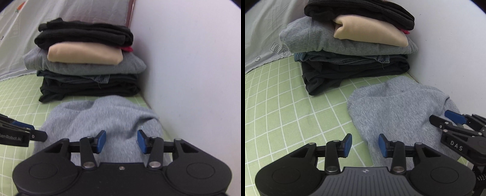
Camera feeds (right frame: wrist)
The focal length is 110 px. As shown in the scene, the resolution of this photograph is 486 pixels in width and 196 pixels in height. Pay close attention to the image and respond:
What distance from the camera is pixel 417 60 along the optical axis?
12.83 inches

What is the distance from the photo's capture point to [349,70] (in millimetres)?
258

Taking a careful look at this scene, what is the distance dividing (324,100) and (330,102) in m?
0.02

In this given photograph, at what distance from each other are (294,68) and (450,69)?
1.546 ft

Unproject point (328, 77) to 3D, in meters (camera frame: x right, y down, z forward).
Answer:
(-0.082, -0.074, 0.237)

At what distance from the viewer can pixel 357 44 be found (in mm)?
204

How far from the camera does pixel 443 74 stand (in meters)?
0.27

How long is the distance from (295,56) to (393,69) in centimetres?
27.9

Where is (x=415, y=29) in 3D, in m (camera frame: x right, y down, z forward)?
(0.167, -0.268, 0.272)

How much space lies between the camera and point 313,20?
13.7 centimetres

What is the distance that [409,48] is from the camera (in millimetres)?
277

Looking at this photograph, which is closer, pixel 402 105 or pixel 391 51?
pixel 402 105

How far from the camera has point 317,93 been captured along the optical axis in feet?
0.78

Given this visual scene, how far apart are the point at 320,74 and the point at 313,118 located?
0.321ft

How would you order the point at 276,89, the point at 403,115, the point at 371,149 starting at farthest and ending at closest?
the point at 276,89 > the point at 403,115 > the point at 371,149

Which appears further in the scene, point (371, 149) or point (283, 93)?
point (283, 93)

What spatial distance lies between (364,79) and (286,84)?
8.80 inches

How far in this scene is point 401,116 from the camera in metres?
0.18

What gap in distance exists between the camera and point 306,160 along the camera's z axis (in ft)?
0.22

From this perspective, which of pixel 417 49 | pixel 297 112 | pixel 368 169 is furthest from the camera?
pixel 417 49

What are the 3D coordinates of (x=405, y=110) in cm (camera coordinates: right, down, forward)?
(6.9, 0.1, 18.6)

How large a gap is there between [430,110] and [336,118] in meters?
0.18
